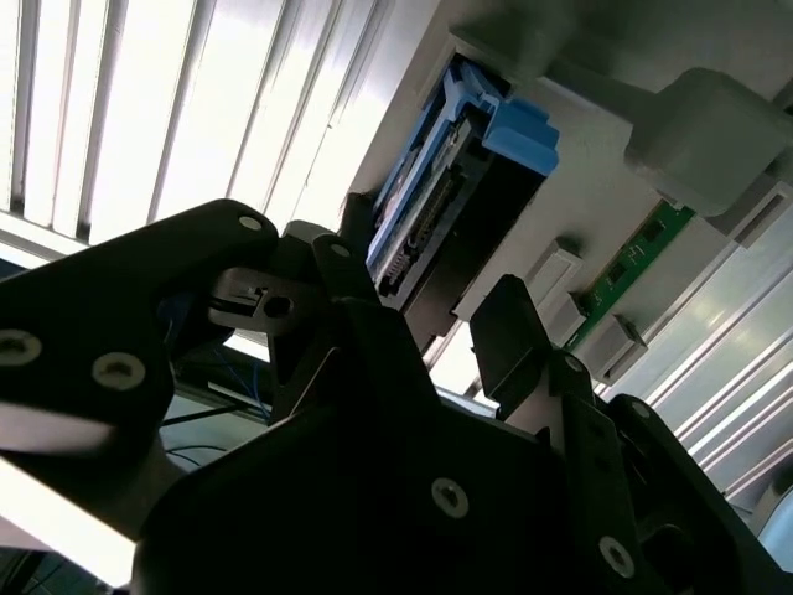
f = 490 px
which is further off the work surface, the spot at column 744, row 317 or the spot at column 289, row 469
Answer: The spot at column 289, row 469
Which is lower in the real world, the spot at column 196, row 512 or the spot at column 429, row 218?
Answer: The spot at column 429, row 218
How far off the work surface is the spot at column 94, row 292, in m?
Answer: 0.209 meters
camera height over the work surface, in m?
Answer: 0.268 meters
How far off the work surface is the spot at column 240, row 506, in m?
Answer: 0.232 meters
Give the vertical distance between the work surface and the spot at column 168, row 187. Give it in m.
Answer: 0.000 meters
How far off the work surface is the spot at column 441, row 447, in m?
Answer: 0.219 meters
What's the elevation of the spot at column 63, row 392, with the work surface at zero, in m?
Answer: 0.227 meters
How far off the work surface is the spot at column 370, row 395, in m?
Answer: 0.212 meters
